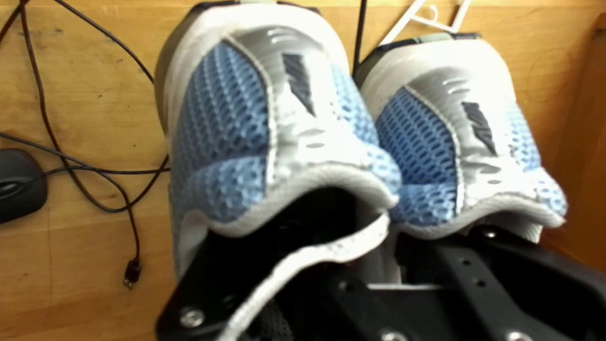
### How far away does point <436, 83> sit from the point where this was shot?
Roughly 0.140m from the viewpoint.

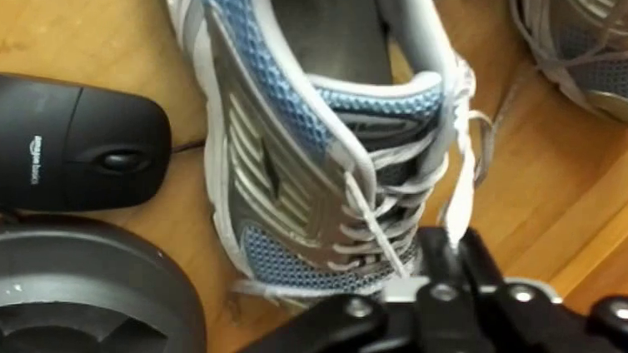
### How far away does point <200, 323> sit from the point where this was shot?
Roughly 0.333m from the viewpoint.

